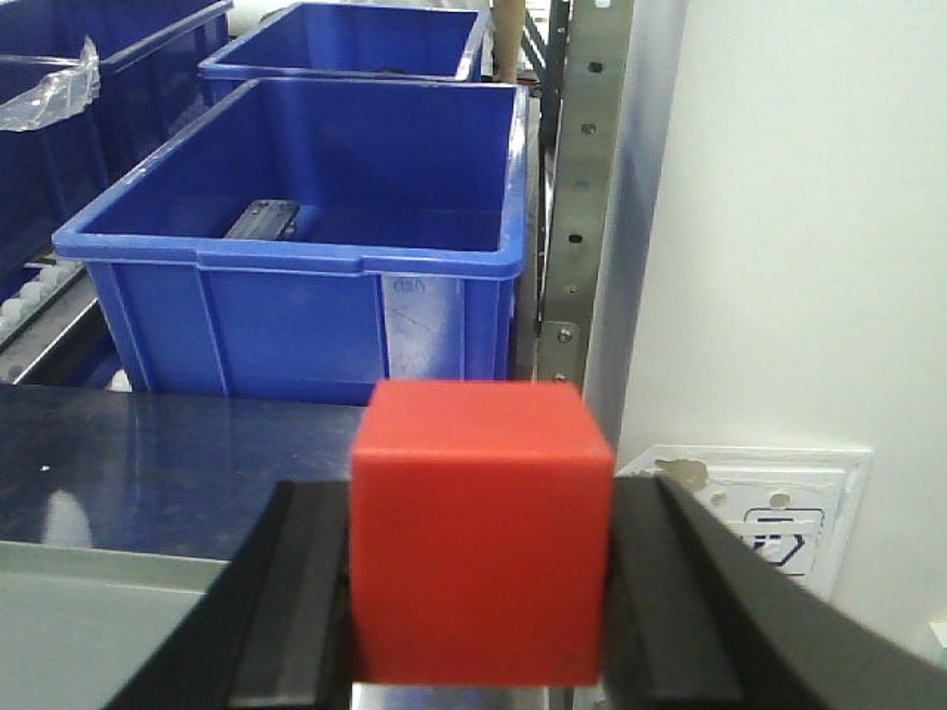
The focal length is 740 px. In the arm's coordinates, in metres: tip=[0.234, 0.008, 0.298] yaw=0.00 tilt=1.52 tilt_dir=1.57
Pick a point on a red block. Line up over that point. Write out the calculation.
Red block: pixel (481, 503)
Going straight down, the gripper lands at: (469, 515)
Offset right in the image ≈ 0.001 m
Offset up in the image ≈ -0.025 m
Image right, in the arm's axes = (cos(yaw), sin(yaw)) = (cos(0.00), sin(0.00)) = (1.000, 0.000)
Image up, in the arm's axes = (-sin(yaw), cos(yaw)) = (0.000, 1.000)
Move = offset right × image right + offset up × image up = 0.001 × (1.000, 0.000) + (-0.025) × (0.000, 1.000) = (0.001, -0.025) m
New position = tip + move = (0.234, 0.008) + (0.001, -0.025) = (0.235, -0.017) m
Distance to move = √(0.001² + (-0.025)²) = 0.025 m
Lined up already (within 0.02 m)? 0.025 ≥ 0.02, so no
